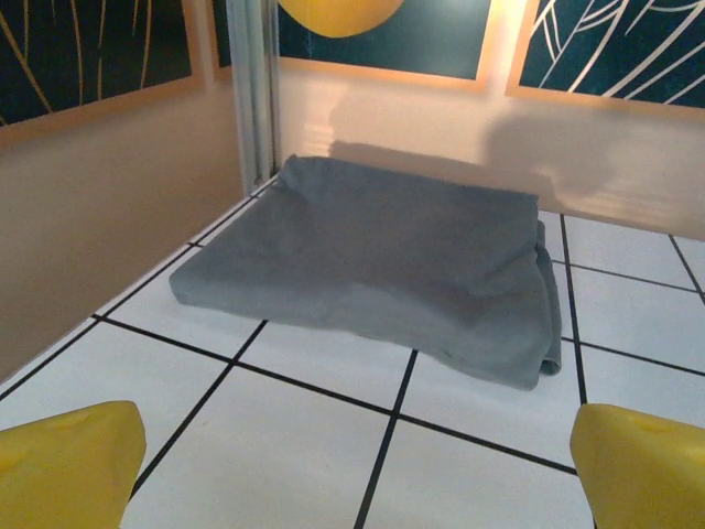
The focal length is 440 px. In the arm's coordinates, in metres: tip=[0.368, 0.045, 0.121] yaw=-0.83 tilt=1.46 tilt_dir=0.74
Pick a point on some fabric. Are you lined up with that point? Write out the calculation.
Fabric: at (434, 267)
Where the gripper would land, going straight down: below the image
Gap right in the image ≈ 0.060 m
Gap up in the image ≈ 0.193 m
Image right, in the arm's axes = (cos(yaw), sin(yaw)) = (cos(-0.83), sin(-0.83)) = (0.675, -0.738)
Image up, in the arm's axes = (-sin(yaw), cos(yaw)) = (0.738, 0.675)
Move = gap right · image right + gap up · image up = 0.060 · (0.675, -0.738) + 0.193 · (0.738, 0.675) = (0.183, 0.086) m
Target = tip + move = (0.368, 0.045) + (0.183, 0.086) = (0.551, 0.131) m
Length of the move = √(0.183² + 0.086²) = 0.202 m
Lined up (within 0.02 m)? 0.202 ≥ 0.02, so no
